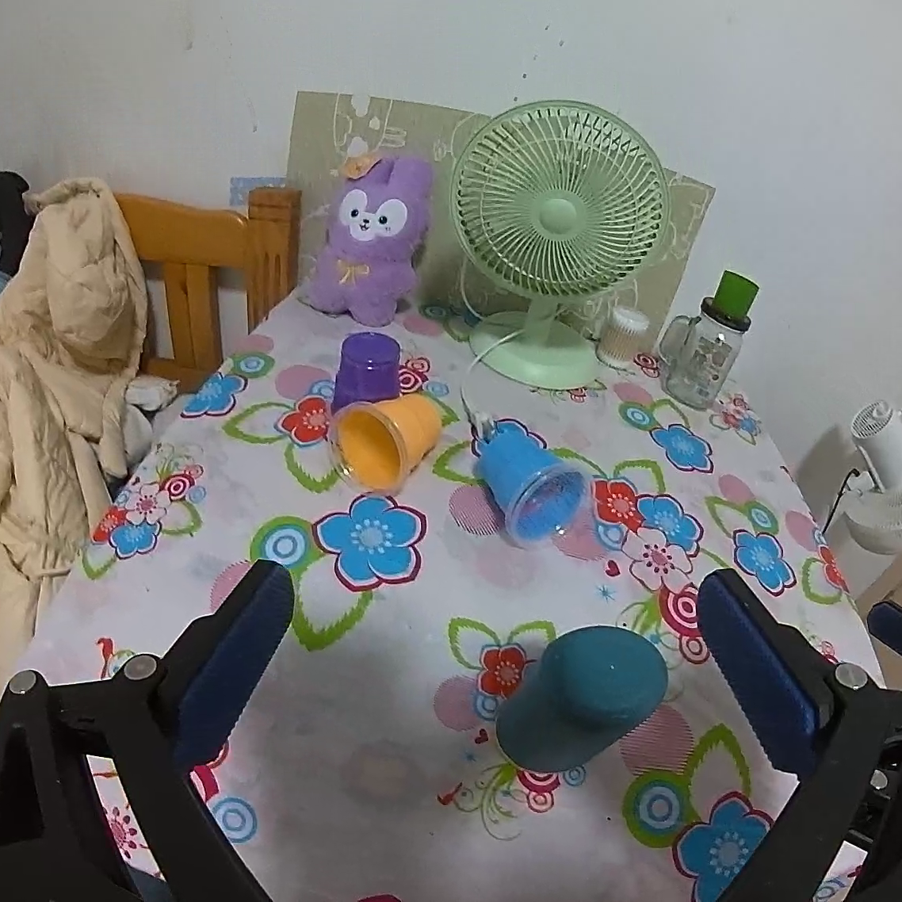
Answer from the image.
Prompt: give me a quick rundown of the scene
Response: A table with a floral tablecloth holds several colored plastic cups, some of them tipped over. Toward the back there's a plush toy, a desk fan, a small container and a glass jar with a handle. A wooden chair or bed frame with beige quilted fabric is off to the left, and two gripper fingers reach in from the bottom.

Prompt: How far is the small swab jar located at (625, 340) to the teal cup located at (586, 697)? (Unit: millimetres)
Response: ~547mm

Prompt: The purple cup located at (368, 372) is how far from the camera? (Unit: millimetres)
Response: 413mm or so.

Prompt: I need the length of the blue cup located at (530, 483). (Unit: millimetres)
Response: Maybe 97mm.

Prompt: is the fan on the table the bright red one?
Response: No, it's light green.

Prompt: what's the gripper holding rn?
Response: Nothing, the jaws are open and not gripping anything.

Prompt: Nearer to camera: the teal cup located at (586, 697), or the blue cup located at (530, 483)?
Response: That would be the teal cup.

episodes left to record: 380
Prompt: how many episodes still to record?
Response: 380 episodes

